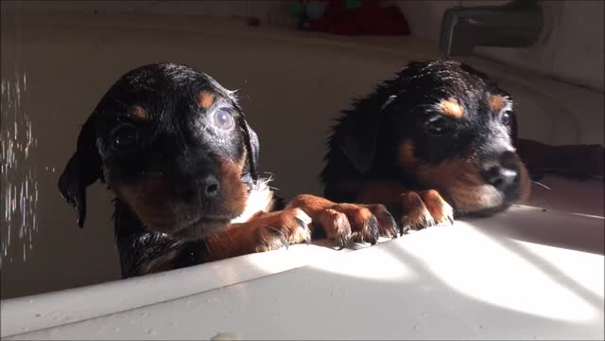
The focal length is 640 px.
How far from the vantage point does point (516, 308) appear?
46 cm

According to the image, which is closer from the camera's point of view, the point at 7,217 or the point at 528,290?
the point at 528,290

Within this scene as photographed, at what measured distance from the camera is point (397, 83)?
2.33 feet

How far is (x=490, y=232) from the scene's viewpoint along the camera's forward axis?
586 mm

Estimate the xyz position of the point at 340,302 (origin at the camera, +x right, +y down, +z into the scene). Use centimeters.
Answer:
(3, 10, 46)

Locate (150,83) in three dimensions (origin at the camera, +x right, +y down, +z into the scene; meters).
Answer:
(-0.14, -0.08, 0.60)

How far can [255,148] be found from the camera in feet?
2.07

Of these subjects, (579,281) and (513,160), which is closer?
(579,281)

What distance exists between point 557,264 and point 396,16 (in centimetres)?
44

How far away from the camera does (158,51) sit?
2.62 feet

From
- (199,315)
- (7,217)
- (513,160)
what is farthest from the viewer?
(7,217)

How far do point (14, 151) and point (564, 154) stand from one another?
727 millimetres

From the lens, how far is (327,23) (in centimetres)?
100

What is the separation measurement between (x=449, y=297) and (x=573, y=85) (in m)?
0.34

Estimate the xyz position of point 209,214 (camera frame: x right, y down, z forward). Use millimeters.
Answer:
(-80, 38, 548)

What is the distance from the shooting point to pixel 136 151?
55 centimetres

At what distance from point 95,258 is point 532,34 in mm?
533

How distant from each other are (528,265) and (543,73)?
0.28 metres

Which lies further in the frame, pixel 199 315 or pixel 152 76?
pixel 152 76

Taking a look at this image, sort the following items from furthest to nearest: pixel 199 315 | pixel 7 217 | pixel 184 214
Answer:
pixel 7 217 → pixel 184 214 → pixel 199 315

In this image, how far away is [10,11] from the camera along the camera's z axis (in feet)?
3.61

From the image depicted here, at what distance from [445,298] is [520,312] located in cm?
5

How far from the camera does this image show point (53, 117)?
2.71ft
